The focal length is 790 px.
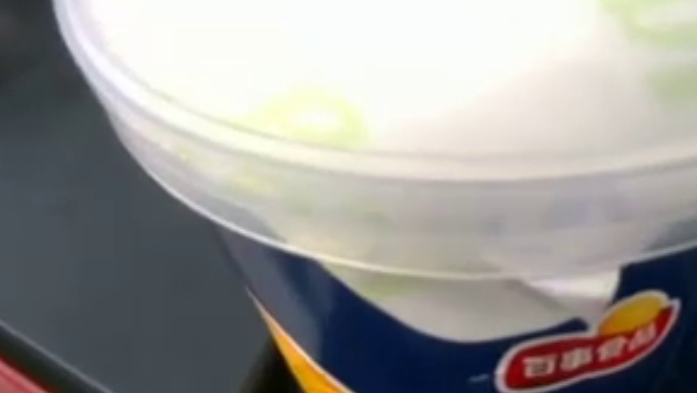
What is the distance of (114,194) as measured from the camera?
13.21 inches

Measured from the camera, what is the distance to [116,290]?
30.1 cm

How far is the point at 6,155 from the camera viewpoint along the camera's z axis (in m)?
0.361

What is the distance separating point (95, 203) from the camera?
1.095ft

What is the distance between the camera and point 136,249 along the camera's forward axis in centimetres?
31.3

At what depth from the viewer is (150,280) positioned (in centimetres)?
30.1

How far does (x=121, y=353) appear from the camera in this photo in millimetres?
280

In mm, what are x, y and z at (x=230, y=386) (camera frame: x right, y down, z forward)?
(-38, 63, 265)

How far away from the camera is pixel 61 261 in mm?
314

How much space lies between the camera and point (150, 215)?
1.063 feet

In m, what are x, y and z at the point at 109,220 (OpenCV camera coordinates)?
(-0.092, 0.010, 0.326)
